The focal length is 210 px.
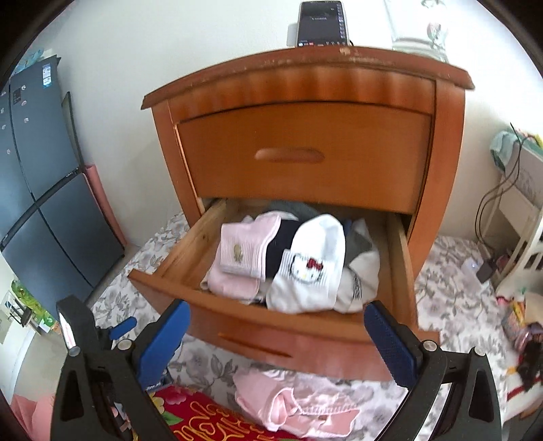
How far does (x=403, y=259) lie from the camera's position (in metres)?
0.248

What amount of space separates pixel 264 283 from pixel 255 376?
144 mm

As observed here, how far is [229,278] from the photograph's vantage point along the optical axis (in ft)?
0.937

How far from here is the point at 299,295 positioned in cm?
26.2

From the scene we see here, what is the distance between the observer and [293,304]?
26.7 centimetres

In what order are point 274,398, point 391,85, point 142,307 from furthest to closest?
point 142,307 → point 274,398 → point 391,85

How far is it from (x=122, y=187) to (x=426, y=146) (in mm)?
1492

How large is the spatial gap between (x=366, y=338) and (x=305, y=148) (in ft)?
0.771

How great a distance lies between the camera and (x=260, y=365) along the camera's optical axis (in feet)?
1.215

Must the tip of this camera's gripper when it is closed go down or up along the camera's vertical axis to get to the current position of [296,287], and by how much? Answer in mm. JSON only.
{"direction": "down", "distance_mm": 26}

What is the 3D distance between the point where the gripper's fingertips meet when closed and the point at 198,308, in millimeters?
112

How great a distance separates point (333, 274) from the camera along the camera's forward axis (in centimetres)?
26.2

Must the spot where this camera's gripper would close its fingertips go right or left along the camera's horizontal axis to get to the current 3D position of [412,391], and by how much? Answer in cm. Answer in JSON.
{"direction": "right", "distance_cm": 4.3}

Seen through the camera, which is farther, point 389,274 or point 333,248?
point 389,274

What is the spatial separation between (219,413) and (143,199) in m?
1.222

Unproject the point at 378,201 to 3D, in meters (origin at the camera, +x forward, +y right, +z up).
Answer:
(0.269, 0.148, 0.053)

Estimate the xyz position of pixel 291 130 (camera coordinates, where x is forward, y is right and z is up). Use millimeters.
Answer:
(247, 21, 142)

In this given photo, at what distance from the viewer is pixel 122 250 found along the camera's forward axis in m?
1.369

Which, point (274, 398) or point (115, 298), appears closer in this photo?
point (274, 398)

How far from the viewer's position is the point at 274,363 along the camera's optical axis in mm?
257

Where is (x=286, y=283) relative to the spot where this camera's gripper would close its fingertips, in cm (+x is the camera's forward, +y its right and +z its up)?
(13.9, 1.4, -2.1)

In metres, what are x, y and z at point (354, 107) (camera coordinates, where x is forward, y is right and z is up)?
(0.200, 0.095, 0.158)

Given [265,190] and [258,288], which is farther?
[265,190]

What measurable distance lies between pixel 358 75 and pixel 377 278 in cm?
28.4

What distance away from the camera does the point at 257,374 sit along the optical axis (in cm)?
26.1

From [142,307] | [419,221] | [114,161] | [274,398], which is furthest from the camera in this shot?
[114,161]

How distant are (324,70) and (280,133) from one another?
10.7 cm
